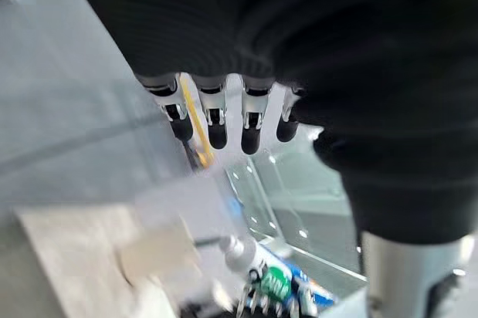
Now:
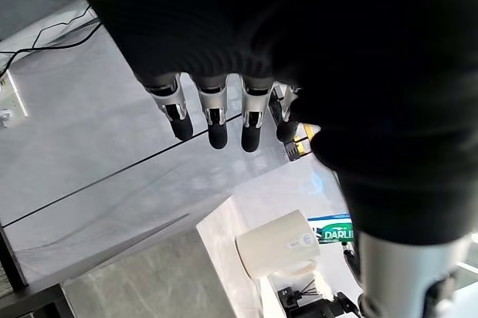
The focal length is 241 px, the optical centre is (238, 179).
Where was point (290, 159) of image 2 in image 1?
[193, 171]
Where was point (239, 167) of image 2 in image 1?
[140, 173]
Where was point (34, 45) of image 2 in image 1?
out of view
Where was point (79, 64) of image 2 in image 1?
out of view
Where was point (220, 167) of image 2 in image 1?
[118, 174]
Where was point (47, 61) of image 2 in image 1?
out of view
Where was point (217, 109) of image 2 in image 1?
on the gripper
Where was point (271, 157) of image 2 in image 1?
[175, 166]
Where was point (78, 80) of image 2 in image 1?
out of view
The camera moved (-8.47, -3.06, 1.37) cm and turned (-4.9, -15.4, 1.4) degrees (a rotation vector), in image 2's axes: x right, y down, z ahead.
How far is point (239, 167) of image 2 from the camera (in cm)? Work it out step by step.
In image 1: (140, 173)
Lens distortion: small
Corrected for the turn = (140, 173) rotated by (4.9, 15.4, -1.4) degrees = (209, 155)
Shift in x = 209 − 239 = -30 px
Pixels from centre = 209 − 238 = -29 px
Depth = (focal length × move right − pixels from centre × move ahead) ÷ shift = (241 × (-8.47) − (-29) × 1.37) ÷ (-30) = (-2041.27 − (-39.73)) ÷ (-30) = -2001.54 ÷ (-30) = 66.7 cm
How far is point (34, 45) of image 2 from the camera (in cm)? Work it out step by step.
In image 1: out of view, so can't triangulate
Depth ≈ 65.9 cm
